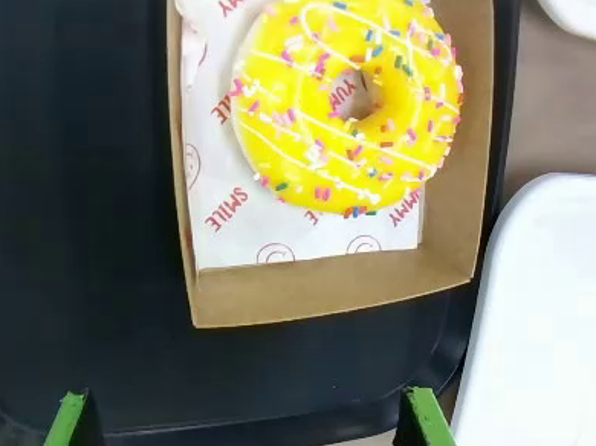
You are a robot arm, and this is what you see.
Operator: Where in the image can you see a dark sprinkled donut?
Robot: This photo doesn't show any dark sprinkled donut.
